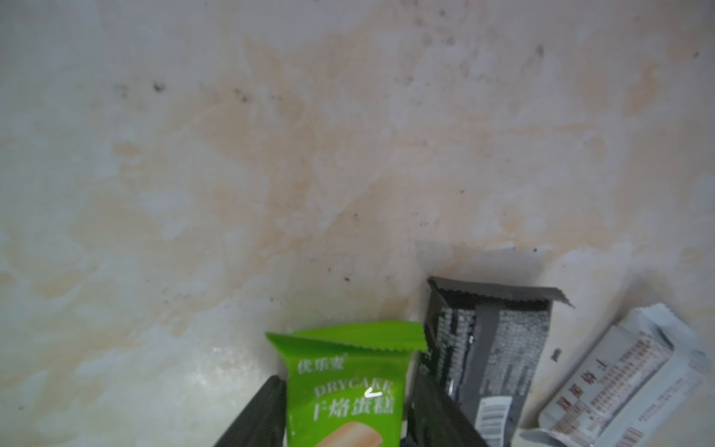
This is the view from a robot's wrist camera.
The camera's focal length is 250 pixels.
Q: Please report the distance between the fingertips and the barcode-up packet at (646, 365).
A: ~0.129 m
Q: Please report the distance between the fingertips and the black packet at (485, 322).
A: ~0.051 m
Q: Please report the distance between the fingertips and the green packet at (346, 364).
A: ~0.015 m
